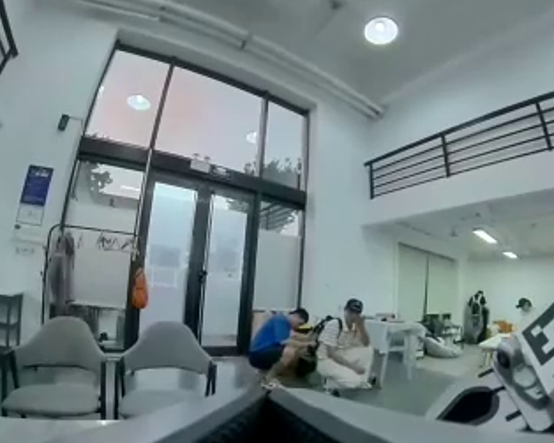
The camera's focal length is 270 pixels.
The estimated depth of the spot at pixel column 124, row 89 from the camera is 3.44 meters.
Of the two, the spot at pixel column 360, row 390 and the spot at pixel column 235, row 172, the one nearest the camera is the spot at pixel column 360, row 390.
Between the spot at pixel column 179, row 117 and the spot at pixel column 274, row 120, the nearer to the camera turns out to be the spot at pixel column 179, row 117.
